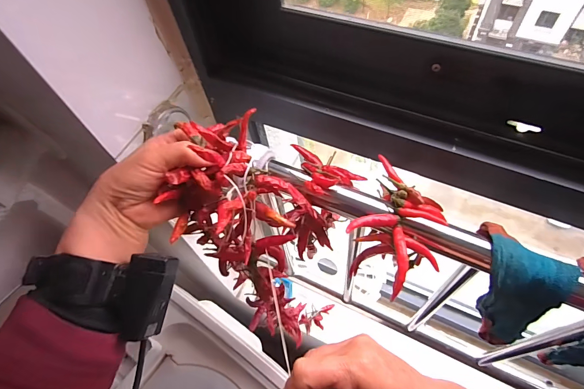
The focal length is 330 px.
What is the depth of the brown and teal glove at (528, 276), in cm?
33.2
